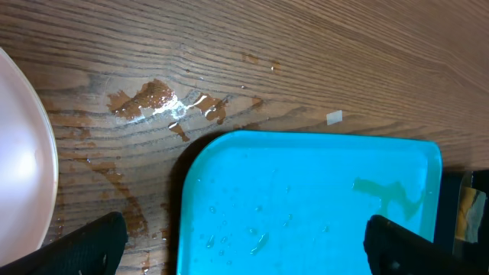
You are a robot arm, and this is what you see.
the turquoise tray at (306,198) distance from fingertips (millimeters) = 177
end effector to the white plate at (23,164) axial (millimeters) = 41
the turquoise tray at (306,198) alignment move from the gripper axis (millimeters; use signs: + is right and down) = [64, 98]
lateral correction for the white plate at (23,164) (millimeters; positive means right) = -119
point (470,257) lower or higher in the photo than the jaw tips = lower
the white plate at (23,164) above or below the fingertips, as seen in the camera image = above
